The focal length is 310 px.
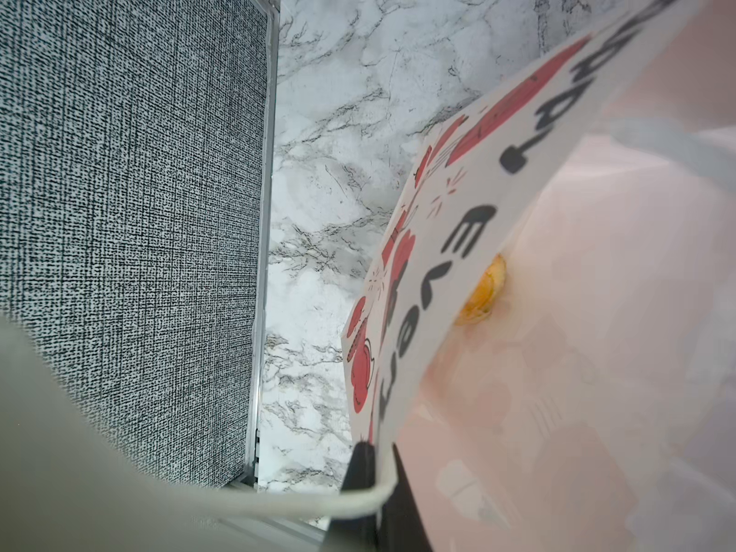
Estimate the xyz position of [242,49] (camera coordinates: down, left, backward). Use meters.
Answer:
(-0.306, 0.182, -0.451)

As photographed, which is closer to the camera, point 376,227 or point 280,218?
point 376,227

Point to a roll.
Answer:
[485, 290]

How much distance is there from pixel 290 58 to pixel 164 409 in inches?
17.92

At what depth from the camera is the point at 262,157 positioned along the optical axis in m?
0.49

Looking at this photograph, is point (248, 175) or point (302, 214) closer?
point (302, 214)

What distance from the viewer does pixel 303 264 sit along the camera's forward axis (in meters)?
0.41

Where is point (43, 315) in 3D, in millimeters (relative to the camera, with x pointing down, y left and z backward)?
(33, 291, -275)

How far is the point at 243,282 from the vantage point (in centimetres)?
48.4

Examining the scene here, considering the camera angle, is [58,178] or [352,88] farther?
[352,88]

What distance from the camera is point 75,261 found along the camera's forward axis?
29.4 centimetres

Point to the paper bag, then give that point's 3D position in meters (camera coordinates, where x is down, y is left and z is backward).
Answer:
(443,249), at (-0.006, -0.020, -0.081)

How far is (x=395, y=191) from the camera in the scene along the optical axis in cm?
36.4

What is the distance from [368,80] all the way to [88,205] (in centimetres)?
32.3

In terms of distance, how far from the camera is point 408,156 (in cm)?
35.9

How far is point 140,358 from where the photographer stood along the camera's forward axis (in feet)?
1.16

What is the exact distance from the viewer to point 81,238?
0.30 meters

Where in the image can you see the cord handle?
(301, 502)

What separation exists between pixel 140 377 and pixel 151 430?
0.220 ft

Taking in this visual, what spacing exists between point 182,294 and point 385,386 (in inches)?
15.55
